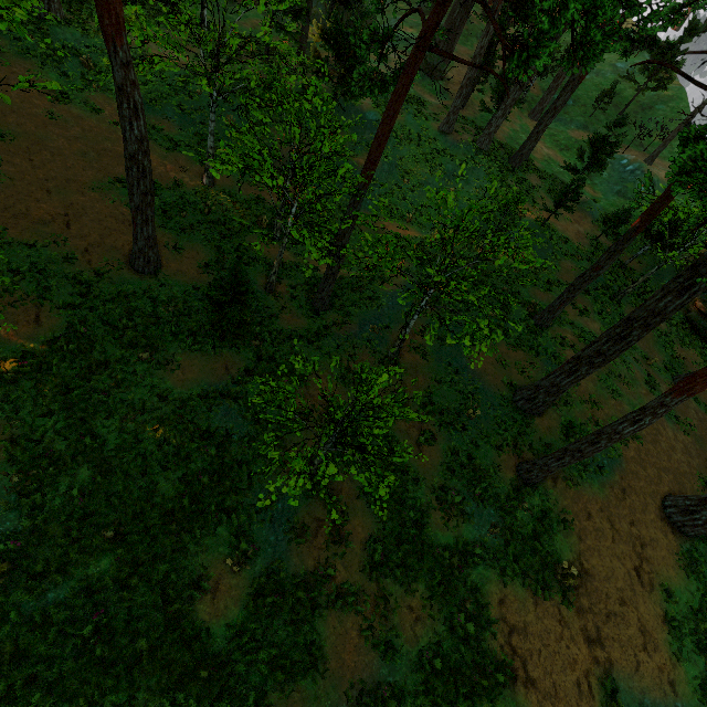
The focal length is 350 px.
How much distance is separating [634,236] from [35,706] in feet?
73.8

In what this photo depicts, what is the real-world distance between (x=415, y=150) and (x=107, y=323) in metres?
24.2

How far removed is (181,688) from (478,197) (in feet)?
95.5

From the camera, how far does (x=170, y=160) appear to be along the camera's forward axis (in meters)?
18.7

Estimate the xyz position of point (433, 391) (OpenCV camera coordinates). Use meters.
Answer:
(3.45, 1.64, 15.21)

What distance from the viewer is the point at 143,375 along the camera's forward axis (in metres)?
11.6

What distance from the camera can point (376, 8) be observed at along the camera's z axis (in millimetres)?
11469

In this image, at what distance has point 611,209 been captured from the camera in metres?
31.1

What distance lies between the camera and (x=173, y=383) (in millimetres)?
11766

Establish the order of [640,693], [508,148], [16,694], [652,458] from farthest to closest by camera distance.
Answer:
1. [508,148]
2. [652,458]
3. [640,693]
4. [16,694]

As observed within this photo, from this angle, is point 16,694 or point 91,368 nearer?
point 16,694

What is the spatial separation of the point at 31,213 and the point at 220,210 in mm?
7456

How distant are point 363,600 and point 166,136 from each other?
2380 centimetres

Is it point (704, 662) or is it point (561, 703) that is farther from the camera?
point (704, 662)

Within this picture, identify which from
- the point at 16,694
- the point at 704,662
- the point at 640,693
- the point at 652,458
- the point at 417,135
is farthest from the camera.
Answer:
the point at 417,135

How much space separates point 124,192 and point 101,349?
28.8 ft

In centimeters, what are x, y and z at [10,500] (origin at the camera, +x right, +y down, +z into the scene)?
(-829, 357, 855)

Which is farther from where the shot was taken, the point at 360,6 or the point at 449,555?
the point at 360,6

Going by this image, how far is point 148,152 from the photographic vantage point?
426 inches

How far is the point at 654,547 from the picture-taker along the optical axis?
43.4 ft

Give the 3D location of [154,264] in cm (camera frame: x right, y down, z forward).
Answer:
(-786, -350, 1393)

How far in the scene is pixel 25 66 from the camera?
17484 millimetres

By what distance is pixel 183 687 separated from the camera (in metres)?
7.68
